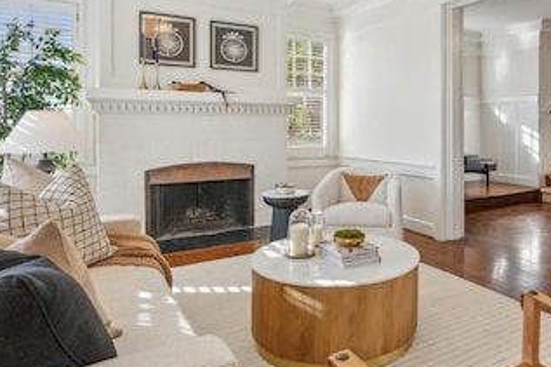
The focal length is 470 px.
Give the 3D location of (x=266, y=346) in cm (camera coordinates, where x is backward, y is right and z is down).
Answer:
(-239, -1, 76)

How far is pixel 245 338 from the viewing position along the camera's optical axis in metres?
2.67

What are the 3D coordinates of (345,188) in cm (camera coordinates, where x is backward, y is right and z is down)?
(-426, 65, 4)

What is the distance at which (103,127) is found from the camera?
459 cm

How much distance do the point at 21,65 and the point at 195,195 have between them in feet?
5.99

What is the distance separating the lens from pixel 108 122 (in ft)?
15.1

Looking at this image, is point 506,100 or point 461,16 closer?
point 461,16

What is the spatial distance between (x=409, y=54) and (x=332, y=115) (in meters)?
1.60

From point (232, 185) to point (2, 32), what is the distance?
2.49m

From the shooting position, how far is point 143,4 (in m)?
4.60

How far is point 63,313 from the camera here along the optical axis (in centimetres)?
113

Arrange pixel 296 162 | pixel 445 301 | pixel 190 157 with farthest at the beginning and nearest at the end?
pixel 296 162 > pixel 190 157 > pixel 445 301

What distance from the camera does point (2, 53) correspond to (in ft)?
13.6

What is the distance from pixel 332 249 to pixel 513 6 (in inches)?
188

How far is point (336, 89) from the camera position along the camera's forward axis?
5.99m

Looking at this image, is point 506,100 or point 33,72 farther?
point 506,100

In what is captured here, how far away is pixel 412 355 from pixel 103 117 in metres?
3.45

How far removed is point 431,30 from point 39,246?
380 cm

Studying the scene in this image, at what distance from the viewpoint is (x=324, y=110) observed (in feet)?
19.8

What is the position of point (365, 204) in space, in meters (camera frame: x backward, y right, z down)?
(-3.97, 0.79, 0.17)

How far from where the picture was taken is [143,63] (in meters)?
4.72

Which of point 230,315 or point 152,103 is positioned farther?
point 152,103

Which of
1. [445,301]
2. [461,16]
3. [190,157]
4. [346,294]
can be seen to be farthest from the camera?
[190,157]
